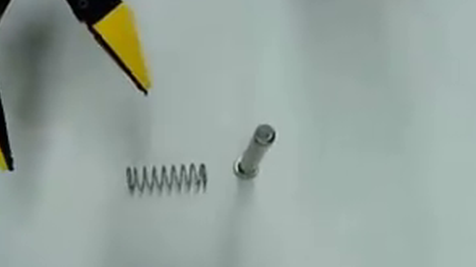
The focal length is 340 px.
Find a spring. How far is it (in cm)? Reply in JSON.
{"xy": [161, 177], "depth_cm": 22.5}
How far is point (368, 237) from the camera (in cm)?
22.1
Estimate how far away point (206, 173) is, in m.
0.229
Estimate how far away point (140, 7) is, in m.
0.286
